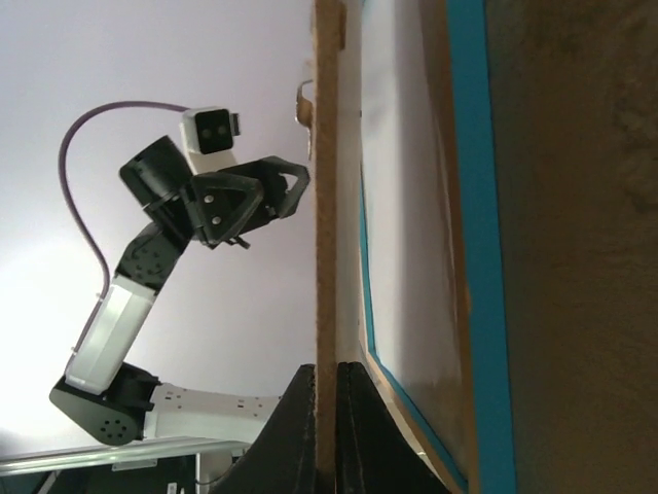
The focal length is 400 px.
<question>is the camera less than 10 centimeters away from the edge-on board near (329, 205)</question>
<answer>yes</answer>
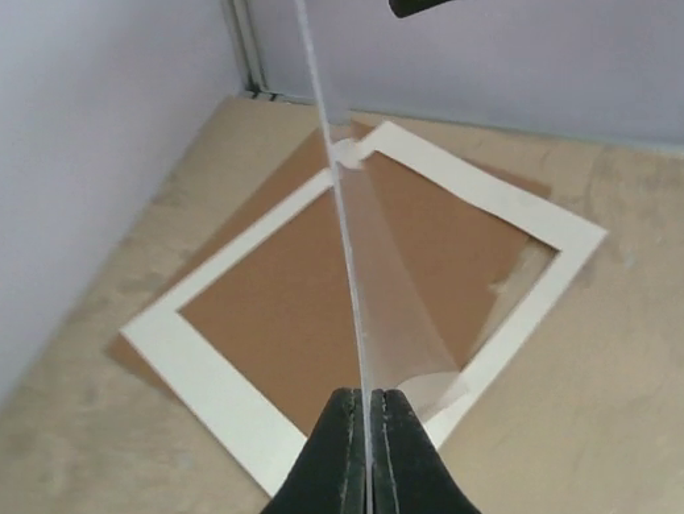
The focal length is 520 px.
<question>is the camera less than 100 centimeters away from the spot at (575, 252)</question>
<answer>yes</answer>
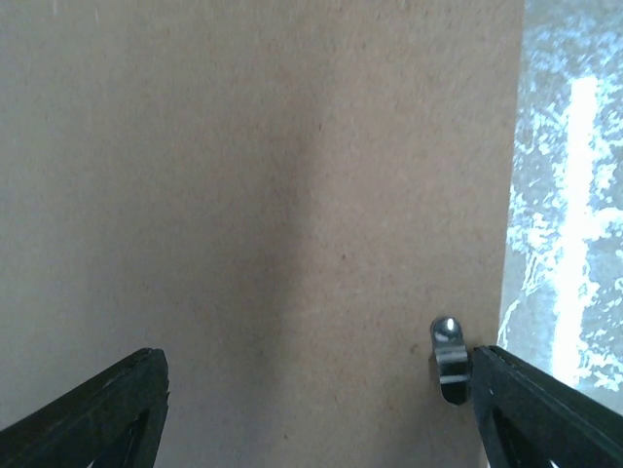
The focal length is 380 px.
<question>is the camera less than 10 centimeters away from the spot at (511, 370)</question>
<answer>yes</answer>
